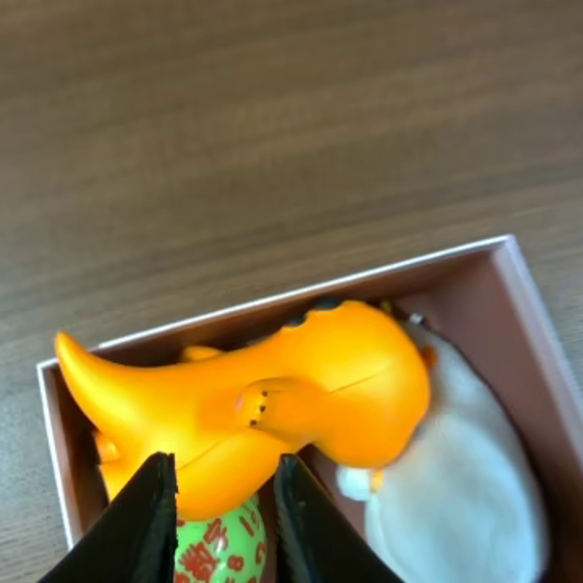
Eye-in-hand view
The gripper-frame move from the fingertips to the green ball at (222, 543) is 2mm left, 103mm down and 68mm forward.
